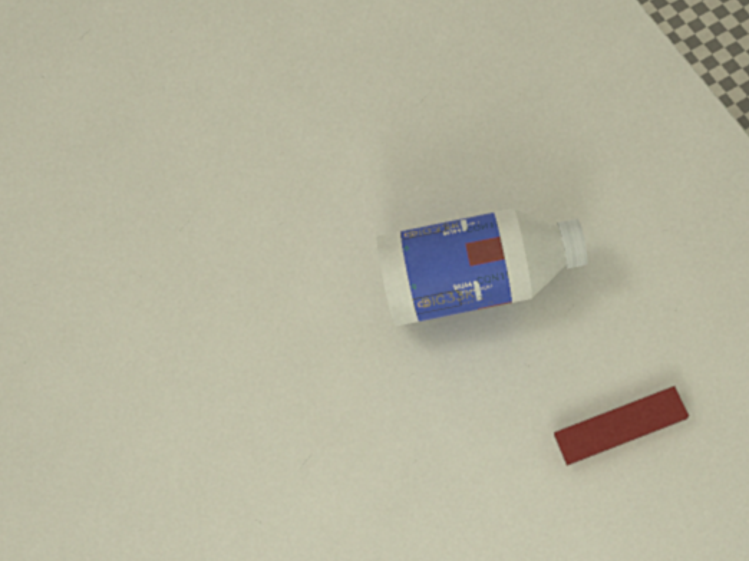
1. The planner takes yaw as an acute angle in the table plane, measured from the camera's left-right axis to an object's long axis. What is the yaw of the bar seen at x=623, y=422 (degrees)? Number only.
19
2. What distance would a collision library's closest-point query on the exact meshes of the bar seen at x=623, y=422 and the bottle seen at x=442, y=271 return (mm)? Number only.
82
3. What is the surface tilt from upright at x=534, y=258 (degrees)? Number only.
43
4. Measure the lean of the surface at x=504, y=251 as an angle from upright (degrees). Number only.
72
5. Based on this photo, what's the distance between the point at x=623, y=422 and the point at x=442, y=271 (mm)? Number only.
143
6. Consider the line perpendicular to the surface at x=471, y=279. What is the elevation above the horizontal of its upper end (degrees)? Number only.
48
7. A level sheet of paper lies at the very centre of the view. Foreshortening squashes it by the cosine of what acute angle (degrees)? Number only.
25
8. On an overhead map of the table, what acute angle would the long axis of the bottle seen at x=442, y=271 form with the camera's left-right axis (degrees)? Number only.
9
